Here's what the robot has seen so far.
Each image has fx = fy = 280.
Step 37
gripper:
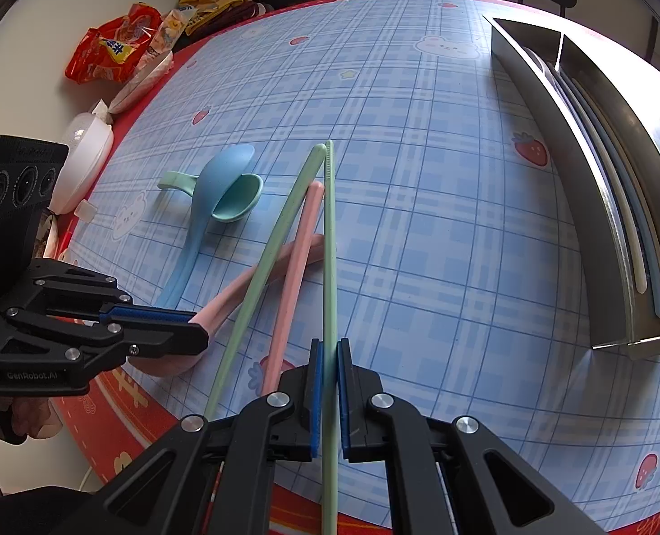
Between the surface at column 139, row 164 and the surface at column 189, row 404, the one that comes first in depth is the surface at column 189, row 404.
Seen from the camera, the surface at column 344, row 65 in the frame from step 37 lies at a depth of 8.5 inches.
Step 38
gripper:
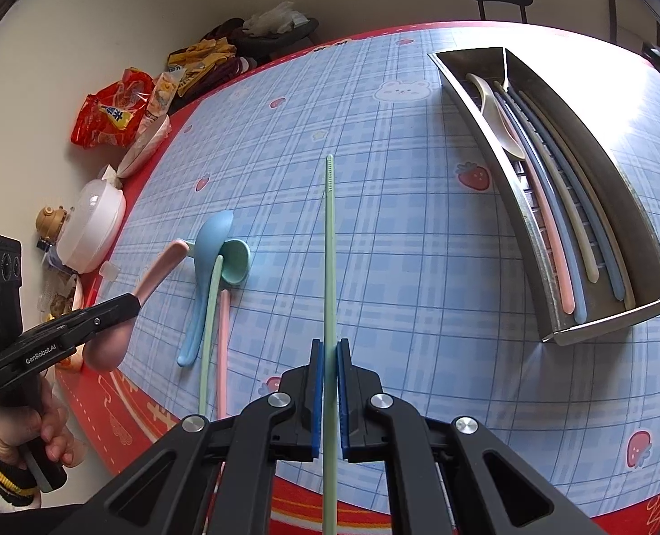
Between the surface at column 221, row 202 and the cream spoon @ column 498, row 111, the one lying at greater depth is the surface at column 221, row 202.
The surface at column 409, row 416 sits 2.8 inches from the camera.
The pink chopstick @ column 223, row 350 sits 8.0 inches from the camera.
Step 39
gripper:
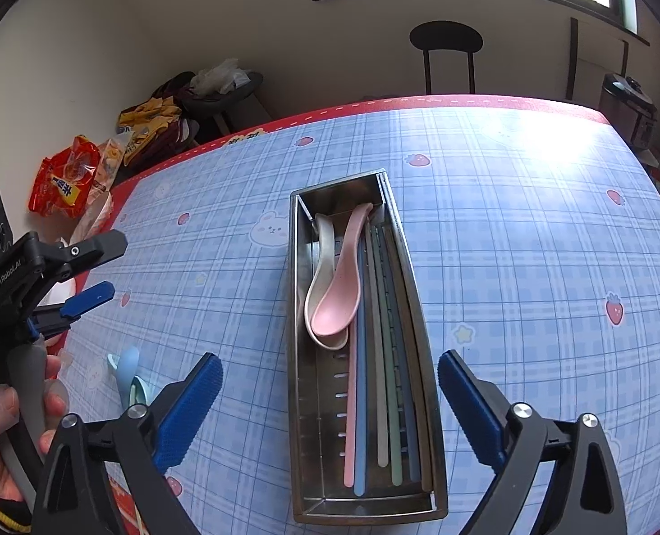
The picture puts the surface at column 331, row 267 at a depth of 9.6 inches.
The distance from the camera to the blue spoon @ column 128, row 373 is 9.8 inches.
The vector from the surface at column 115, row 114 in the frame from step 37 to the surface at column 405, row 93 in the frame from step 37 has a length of 26.0 inches.
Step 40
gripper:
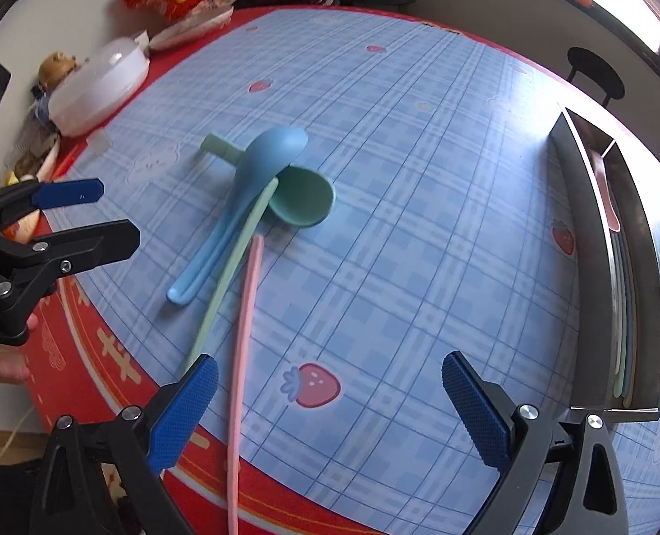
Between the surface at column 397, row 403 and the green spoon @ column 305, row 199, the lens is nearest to the surface at column 397, row 403.
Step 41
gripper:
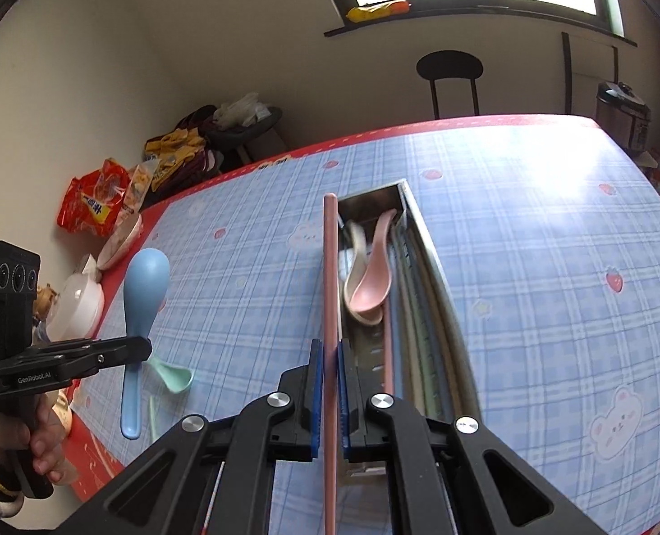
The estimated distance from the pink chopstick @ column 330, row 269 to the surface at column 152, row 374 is 13.6 inches.
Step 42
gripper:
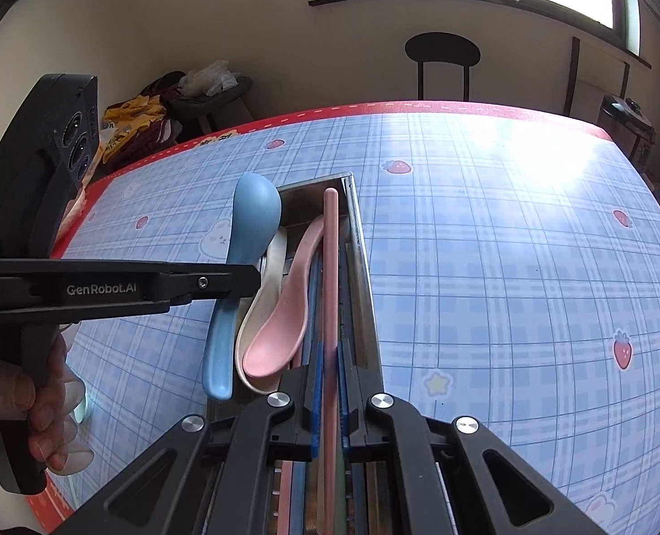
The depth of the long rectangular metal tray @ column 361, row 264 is 6.3 inches.
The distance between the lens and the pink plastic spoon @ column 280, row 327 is 6.7 inches.
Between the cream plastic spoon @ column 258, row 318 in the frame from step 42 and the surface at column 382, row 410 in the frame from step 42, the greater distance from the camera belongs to the cream plastic spoon @ column 258, row 318 in the frame from step 42.
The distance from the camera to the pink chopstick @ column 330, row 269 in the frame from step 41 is 5.4 inches.
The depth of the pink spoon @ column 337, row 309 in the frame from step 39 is 8.5 inches.
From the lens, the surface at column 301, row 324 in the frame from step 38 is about 7.4 inches away.
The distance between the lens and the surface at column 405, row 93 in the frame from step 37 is 7.1 inches.
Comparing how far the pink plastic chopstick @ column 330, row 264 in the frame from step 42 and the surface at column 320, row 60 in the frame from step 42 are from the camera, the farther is the surface at column 320, row 60 in the frame from step 42.
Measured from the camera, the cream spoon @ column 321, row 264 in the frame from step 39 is 9.6 inches away.
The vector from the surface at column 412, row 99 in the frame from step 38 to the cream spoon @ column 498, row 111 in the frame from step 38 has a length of 3.8 inches.
